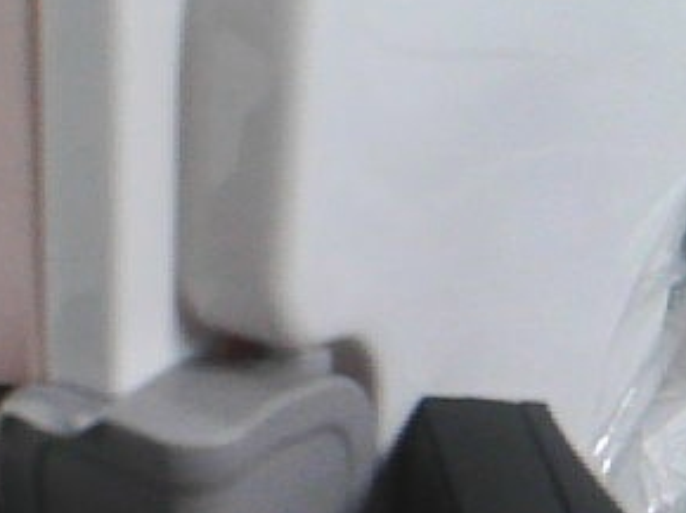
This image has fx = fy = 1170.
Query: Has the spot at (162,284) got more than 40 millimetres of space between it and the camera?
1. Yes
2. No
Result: 1
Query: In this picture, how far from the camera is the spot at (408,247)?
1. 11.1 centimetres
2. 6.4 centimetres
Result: 1
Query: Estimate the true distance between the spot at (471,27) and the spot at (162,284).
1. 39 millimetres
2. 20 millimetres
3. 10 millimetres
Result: 1
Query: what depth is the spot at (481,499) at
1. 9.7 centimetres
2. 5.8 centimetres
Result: 1
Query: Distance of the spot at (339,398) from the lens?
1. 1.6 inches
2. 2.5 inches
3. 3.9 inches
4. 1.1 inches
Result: 3
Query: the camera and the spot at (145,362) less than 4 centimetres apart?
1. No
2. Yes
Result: 1
